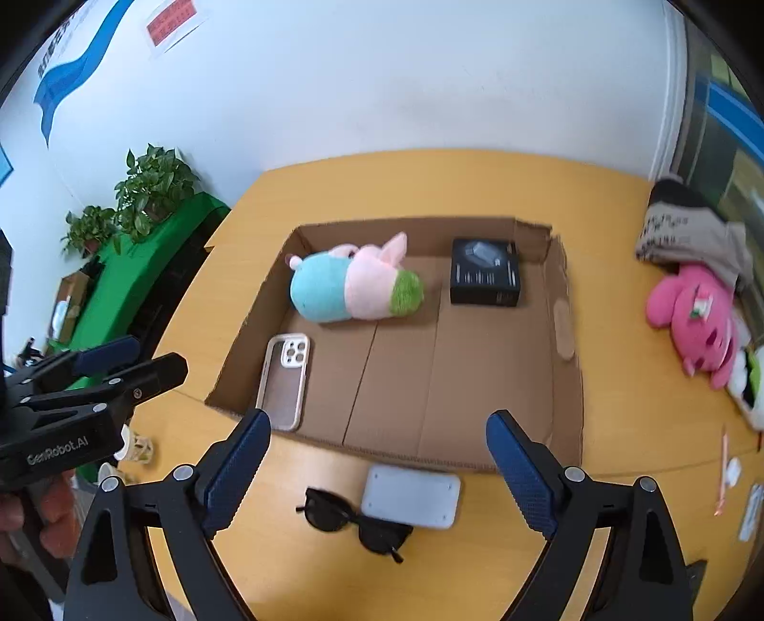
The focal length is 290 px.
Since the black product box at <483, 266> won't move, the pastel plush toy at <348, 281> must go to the right in the image to meet it.
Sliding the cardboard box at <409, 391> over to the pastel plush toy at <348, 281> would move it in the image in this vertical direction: up.
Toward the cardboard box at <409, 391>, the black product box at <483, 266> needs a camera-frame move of 10.5 centimetres left, 16.7 centimetres down and 1.4 centimetres back.
